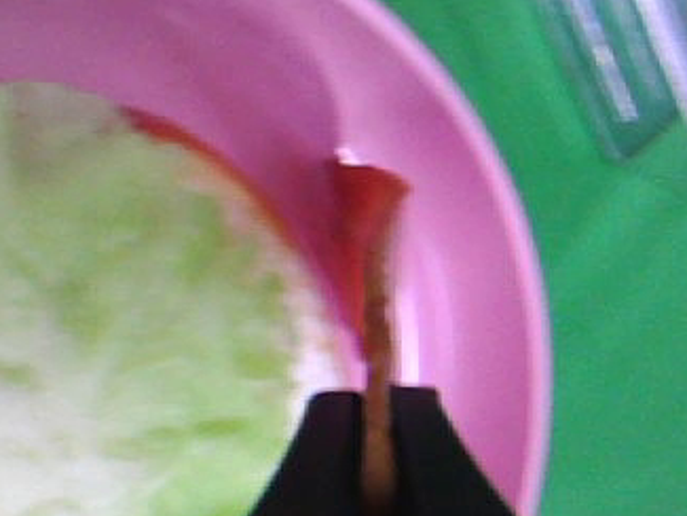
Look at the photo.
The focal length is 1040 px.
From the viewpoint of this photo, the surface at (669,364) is 28.6 centimetres away.
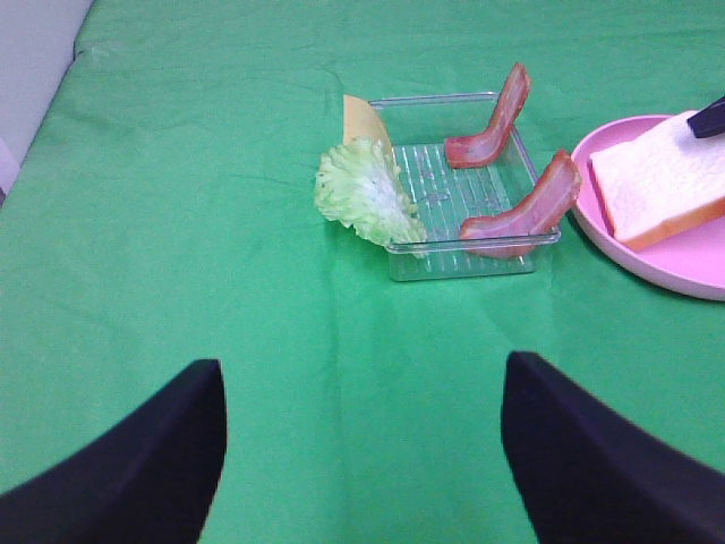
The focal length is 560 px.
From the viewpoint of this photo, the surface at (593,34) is 70.9 centimetres away.
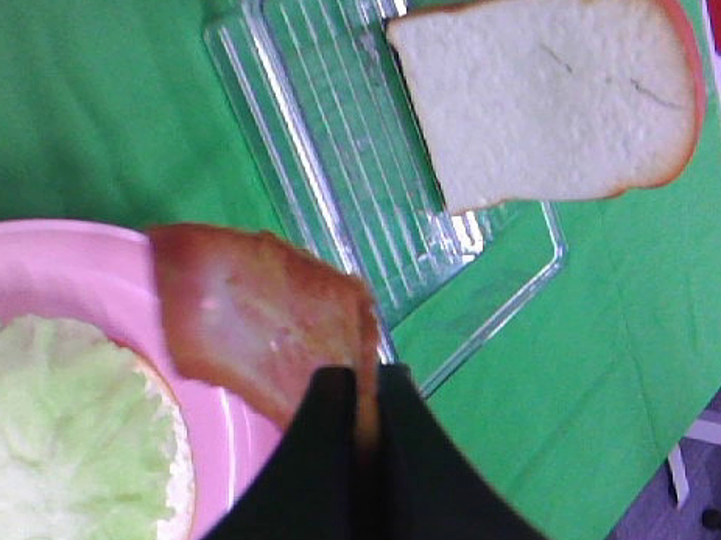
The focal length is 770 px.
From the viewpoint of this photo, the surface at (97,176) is 28.5 centimetres away.
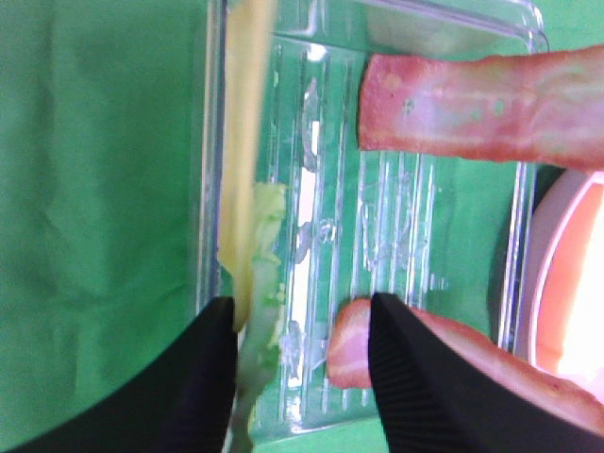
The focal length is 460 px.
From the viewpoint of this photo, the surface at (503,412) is 6.8 centimetres away.
